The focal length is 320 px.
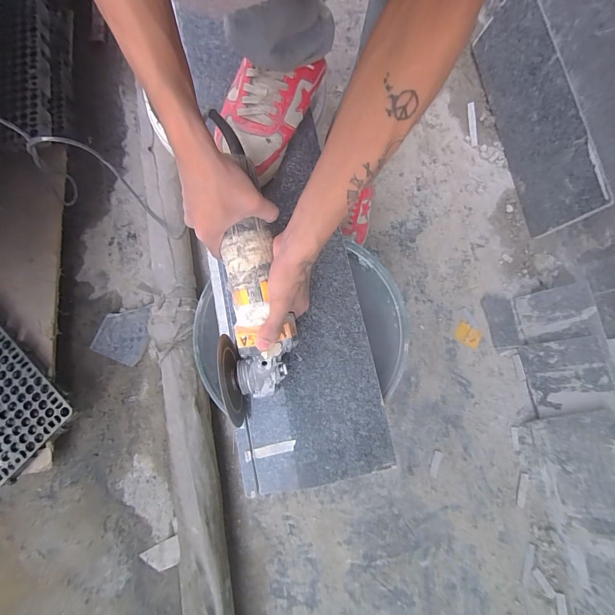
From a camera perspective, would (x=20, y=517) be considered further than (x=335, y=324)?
Yes

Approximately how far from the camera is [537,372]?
0.726 meters

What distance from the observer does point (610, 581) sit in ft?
2.050

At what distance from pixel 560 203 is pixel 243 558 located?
3.462ft

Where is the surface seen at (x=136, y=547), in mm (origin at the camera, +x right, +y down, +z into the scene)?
(-366, 512, 676)

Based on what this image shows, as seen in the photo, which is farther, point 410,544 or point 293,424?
point 410,544

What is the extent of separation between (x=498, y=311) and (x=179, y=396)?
0.753 metres

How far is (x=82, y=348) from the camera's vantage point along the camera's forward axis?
2.412 ft

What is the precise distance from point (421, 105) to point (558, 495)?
2.769ft

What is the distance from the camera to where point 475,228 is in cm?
81.0

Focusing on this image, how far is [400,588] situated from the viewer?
67.1 cm

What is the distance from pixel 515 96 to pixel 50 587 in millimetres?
1533

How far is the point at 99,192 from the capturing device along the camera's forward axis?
80.1 cm

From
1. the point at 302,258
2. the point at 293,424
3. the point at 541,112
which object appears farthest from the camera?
the point at 541,112

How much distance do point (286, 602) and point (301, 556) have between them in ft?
0.300

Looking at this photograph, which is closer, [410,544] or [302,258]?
[302,258]

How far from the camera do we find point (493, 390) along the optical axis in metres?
0.746

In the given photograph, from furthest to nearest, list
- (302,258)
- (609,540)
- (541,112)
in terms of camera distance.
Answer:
(541,112) → (609,540) → (302,258)

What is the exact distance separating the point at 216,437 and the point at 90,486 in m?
0.291

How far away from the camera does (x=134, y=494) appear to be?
69.2cm

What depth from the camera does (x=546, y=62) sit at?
714 millimetres

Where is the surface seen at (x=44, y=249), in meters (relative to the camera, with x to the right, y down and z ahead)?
(-0.603, -0.132, 0.724)

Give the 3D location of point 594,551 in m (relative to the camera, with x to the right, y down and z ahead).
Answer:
(0.580, 0.493, 0.640)
